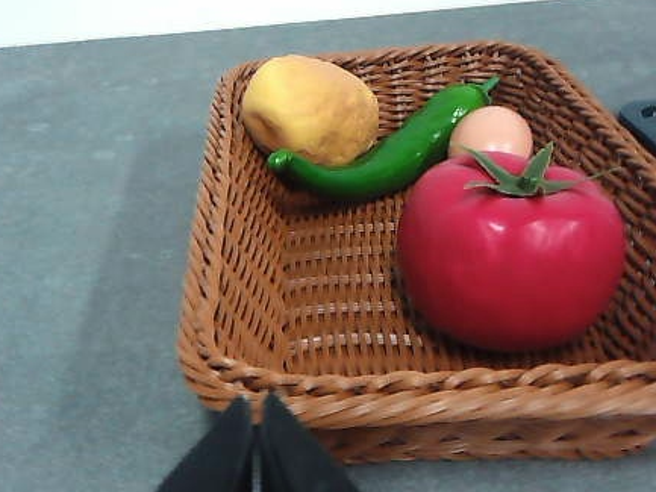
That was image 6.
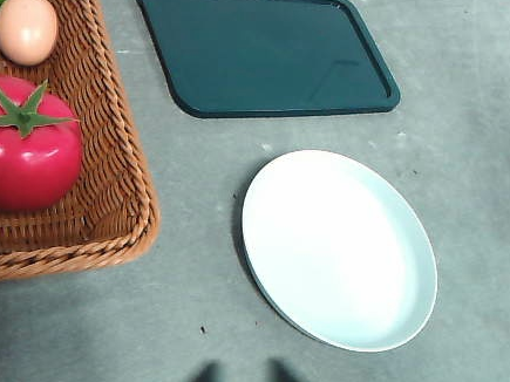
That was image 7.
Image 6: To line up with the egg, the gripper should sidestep right.
